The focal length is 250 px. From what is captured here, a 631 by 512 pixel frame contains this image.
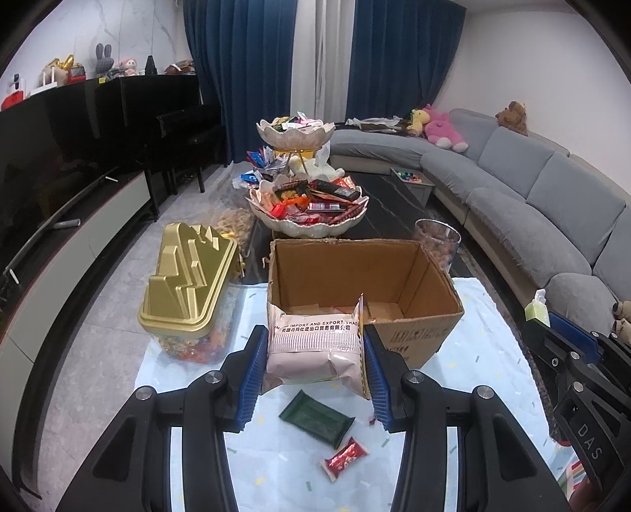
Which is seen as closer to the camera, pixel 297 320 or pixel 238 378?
pixel 238 378

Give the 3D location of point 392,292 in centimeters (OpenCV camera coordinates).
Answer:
(14.0, 6.7, 43.1)

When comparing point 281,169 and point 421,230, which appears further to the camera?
point 281,169

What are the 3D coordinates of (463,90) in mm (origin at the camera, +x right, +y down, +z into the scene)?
(1733, -1976, 1995)

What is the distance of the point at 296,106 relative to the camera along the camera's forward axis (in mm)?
2167

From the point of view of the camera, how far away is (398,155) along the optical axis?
69.01 inches

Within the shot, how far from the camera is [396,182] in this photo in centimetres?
101.8

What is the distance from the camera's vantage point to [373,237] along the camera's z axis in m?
0.652

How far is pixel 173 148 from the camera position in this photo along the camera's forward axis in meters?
1.519

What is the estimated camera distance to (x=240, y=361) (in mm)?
80

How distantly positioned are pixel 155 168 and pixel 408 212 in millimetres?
1647

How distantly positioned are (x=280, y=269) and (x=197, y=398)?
0.319 m

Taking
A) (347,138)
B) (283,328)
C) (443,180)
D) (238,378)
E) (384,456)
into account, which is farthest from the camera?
(347,138)

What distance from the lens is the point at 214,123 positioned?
205.1cm

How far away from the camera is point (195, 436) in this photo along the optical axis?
0.144 feet

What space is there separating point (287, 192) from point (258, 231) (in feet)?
0.430

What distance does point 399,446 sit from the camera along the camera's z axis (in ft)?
0.809

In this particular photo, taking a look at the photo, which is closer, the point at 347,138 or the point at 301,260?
the point at 301,260

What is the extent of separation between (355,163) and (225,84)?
1.609 metres

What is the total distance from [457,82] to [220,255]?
3.162 metres

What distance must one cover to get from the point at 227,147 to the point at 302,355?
2.725 meters

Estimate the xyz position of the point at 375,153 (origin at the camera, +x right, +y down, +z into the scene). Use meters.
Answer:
(0.468, -0.805, 1.760)

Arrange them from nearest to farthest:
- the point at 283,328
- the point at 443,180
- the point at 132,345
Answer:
1. the point at 283,328
2. the point at 132,345
3. the point at 443,180
